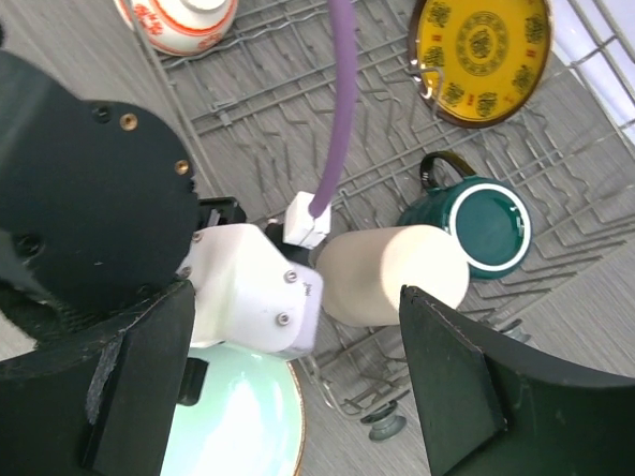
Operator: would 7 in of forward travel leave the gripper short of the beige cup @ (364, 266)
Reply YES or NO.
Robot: NO.
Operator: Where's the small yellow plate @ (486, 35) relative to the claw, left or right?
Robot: Right.
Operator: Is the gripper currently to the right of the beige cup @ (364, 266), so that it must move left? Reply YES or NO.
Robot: NO.
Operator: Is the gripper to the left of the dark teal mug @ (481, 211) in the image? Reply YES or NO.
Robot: YES.
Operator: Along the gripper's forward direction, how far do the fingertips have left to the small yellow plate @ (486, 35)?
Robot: 306 mm.
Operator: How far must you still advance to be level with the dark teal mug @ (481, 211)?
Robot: 147 mm.
